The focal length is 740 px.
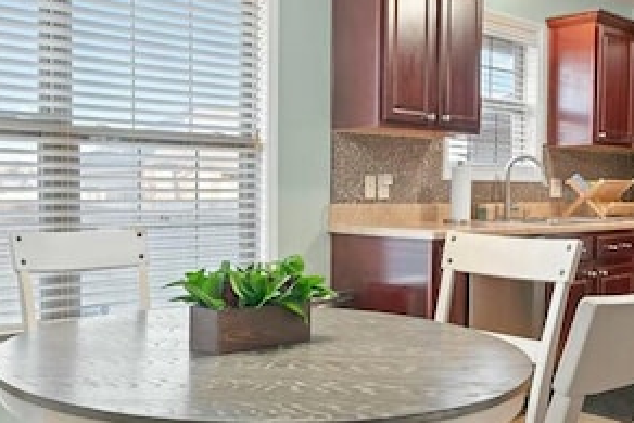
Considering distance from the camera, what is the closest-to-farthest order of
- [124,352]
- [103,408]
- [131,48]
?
[103,408], [124,352], [131,48]

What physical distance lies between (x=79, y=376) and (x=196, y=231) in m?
1.91

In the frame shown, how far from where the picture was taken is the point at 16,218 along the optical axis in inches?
103

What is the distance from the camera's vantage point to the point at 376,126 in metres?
3.48

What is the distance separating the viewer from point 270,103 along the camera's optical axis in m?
3.33

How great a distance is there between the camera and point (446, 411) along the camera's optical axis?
1093 millimetres

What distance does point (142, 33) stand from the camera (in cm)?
293

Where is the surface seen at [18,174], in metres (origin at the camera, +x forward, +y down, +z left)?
(2.62, -0.13, 1.07)

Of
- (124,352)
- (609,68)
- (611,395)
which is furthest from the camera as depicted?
(609,68)

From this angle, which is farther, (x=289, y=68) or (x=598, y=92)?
(x=598, y=92)

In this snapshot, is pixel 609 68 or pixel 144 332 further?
pixel 609 68

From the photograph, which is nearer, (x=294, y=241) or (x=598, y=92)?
(x=294, y=241)

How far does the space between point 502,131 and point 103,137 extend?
276 centimetres

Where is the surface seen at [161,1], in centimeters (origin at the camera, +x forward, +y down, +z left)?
(299, -86, 63)

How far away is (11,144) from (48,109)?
0.62ft

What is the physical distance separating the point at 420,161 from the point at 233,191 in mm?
1243

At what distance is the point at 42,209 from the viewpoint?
2681mm

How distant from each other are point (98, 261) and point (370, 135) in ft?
6.41

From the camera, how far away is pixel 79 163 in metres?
2.77

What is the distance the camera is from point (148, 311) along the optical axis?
6.32 ft

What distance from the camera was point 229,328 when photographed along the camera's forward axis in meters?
1.44

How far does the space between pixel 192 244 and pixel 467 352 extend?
6.10 feet

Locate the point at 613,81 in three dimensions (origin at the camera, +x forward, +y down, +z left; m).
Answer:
(4.85, -0.85, -1.93)
